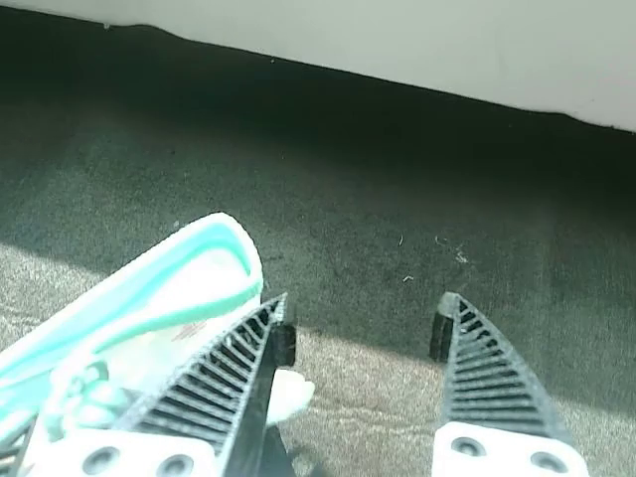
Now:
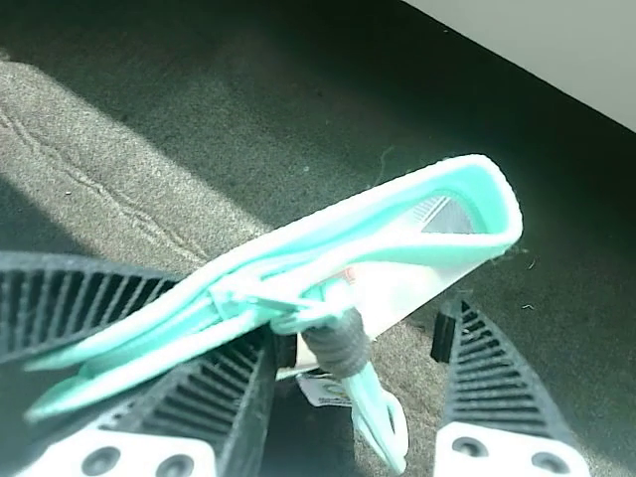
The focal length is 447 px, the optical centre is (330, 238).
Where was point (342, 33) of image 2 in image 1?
[179, 92]
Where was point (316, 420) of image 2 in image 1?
hidden
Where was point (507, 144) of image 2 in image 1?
[351, 142]
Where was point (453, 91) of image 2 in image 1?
[293, 112]
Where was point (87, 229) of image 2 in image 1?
out of view
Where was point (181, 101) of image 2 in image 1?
[43, 201]
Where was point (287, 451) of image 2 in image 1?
out of view
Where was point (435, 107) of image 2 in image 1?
[281, 131]
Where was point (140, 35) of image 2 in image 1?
out of view
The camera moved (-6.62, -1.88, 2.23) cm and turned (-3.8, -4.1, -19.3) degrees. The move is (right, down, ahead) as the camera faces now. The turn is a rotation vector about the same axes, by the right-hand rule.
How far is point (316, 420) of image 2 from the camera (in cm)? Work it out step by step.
Match in image 1: hidden, so can't triangulate
Estimated depth ≈ 29.6 cm
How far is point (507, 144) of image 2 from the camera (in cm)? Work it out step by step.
Match in image 1: (351, 142)
Lens distortion: small
With the camera's turn undone = (351, 142) rotated by (3.8, 4.1, 19.3) degrees = (420, 128)
Parallax in x = 420 − 507 = -87 px
Pixels from centre = 420 − 330 = 90 px
Depth = (focal length × move right − pixels from centre × move ahead) ÷ parallax = (447 × (-6.62) − 90 × 2.23) ÷ (-87) = (-2959.14 − 200.7) ÷ (-87) = -3159.84 ÷ (-87) = 36.3 cm
